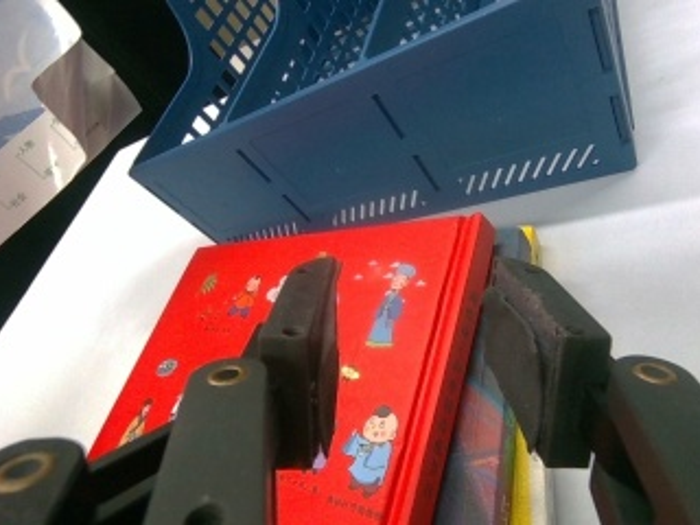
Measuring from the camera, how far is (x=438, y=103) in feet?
0.616

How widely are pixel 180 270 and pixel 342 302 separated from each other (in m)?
0.233

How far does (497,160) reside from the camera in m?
0.205

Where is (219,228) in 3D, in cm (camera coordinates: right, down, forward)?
(-8.2, -2.2, 30.7)

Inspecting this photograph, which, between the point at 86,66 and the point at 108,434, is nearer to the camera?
the point at 108,434

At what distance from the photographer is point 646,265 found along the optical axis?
0.549 ft

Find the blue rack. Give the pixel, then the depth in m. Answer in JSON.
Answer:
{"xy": [401, 121], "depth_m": 0.200}

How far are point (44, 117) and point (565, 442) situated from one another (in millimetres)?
355

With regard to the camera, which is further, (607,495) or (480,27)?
(480,27)

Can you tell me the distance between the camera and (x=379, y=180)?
0.233 metres

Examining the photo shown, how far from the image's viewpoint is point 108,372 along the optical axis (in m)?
0.347

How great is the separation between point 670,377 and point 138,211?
50.5cm

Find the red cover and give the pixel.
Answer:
(239, 329)

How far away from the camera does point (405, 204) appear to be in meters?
0.244

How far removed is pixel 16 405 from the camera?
0.401 metres

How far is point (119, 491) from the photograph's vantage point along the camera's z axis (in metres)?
0.065

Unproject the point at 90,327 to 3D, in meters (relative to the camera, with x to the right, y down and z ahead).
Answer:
(-0.215, 0.054, 0.405)

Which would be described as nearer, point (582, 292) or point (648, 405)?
point (648, 405)
